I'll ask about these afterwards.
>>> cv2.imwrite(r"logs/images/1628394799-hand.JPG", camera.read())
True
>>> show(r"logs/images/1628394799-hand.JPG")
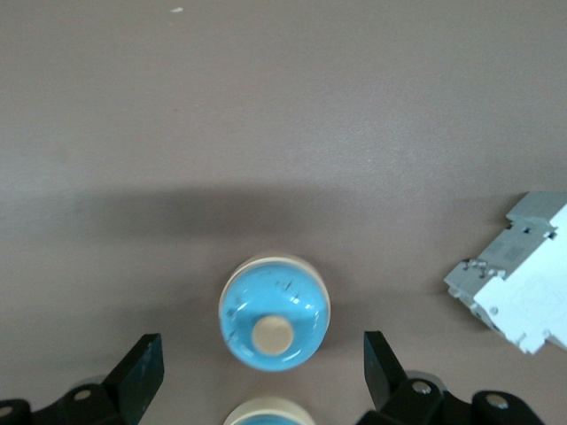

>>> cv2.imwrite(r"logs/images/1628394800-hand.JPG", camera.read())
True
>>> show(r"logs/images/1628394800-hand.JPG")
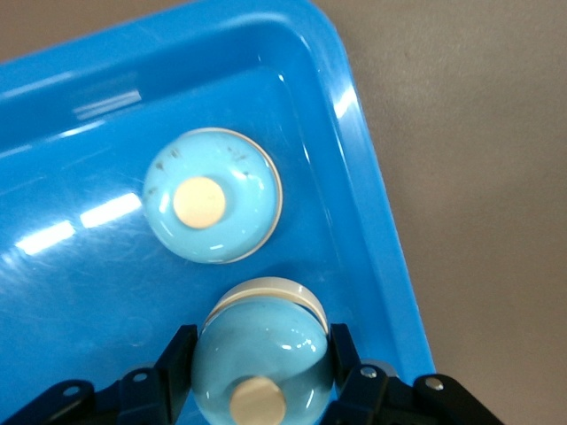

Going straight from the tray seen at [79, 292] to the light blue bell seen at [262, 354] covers 4 inches.
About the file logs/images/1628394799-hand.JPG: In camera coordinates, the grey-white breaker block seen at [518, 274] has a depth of 7 inches.
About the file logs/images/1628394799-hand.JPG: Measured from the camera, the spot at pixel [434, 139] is 8 inches away.
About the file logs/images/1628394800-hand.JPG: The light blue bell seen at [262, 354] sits 5 inches from the camera.
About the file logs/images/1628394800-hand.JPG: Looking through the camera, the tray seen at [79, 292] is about 7 inches away.
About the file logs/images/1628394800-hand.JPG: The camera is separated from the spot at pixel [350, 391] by 4 inches.
